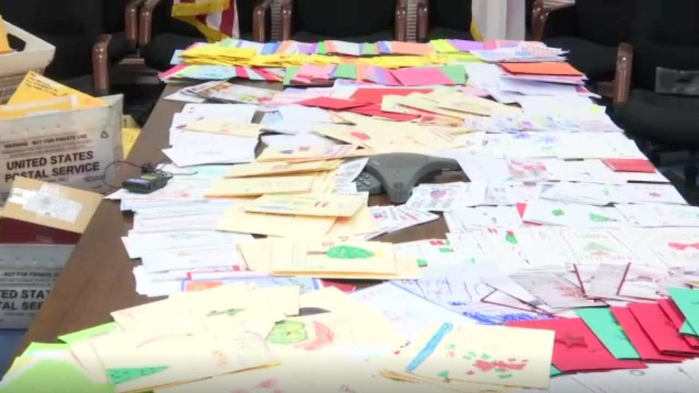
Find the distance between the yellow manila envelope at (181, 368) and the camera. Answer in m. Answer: 2.70m
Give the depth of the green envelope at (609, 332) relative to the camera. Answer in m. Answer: 2.84m
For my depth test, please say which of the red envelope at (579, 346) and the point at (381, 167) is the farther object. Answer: the point at (381, 167)
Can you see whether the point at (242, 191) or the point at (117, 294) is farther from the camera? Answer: the point at (242, 191)
